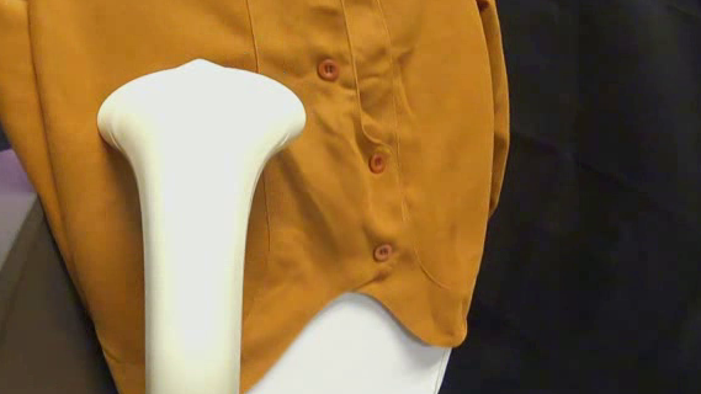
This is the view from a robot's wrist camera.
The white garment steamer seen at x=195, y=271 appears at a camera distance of 12 cm.
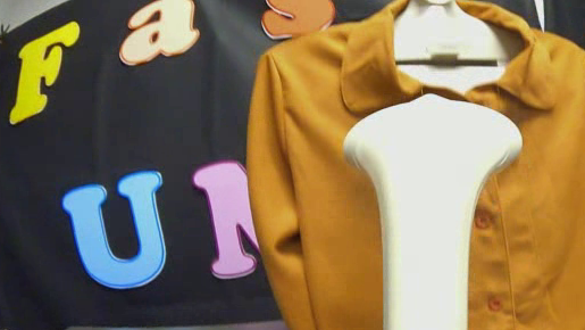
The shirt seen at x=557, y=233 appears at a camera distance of 31 cm.
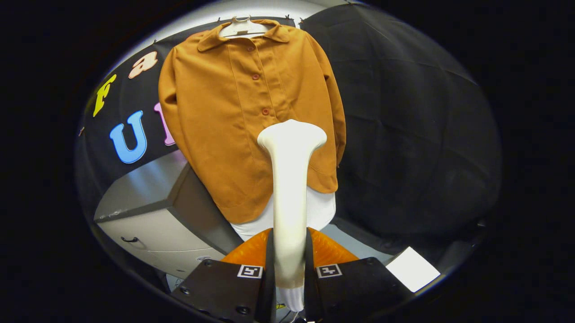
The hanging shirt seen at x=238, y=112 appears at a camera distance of 28 cm.
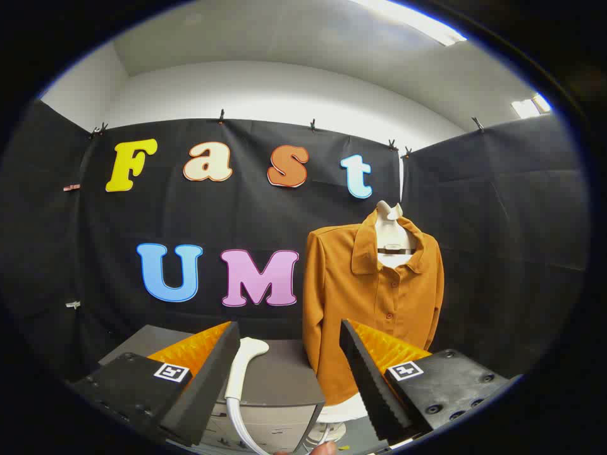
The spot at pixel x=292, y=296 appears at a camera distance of 96 cm.
